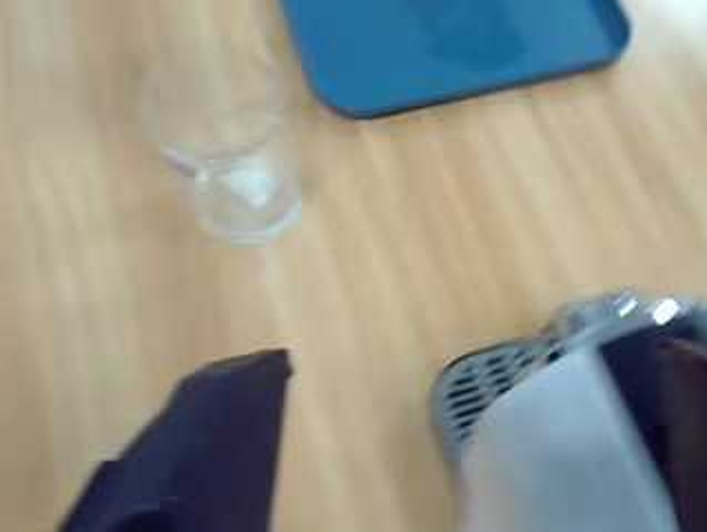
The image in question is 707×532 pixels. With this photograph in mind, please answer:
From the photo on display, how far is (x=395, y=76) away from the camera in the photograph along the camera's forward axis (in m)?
0.481

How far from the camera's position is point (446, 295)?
40.1cm

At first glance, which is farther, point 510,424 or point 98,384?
point 98,384

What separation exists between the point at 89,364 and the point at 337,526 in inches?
6.63

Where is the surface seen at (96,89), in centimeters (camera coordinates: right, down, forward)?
(-16.4, -11.1, 48.9)

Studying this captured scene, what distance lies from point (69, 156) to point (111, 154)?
2.5 cm

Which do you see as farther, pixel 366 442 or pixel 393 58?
pixel 393 58

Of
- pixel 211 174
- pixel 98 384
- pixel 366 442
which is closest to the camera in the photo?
pixel 366 442

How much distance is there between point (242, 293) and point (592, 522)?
297 mm

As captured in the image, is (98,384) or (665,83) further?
(665,83)

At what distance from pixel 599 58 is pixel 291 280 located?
0.267 m

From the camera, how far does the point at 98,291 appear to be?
0.417m

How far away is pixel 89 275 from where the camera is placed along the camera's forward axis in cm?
42.2

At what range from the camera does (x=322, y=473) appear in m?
0.354

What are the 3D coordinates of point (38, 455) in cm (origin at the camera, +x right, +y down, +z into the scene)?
(-16.8, 10.3, 37.1)

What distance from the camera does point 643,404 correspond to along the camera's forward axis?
0.471 feet

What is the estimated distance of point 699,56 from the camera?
1.582 feet

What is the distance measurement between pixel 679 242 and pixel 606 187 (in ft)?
0.198

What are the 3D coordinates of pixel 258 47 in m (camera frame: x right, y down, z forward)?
(-0.062, -0.146, 0.502)

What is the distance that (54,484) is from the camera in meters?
0.363

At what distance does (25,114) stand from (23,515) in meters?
0.258

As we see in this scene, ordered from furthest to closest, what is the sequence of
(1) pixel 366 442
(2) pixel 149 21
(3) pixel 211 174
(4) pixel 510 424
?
1. (2) pixel 149 21
2. (3) pixel 211 174
3. (1) pixel 366 442
4. (4) pixel 510 424

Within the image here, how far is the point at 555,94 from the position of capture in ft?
1.546
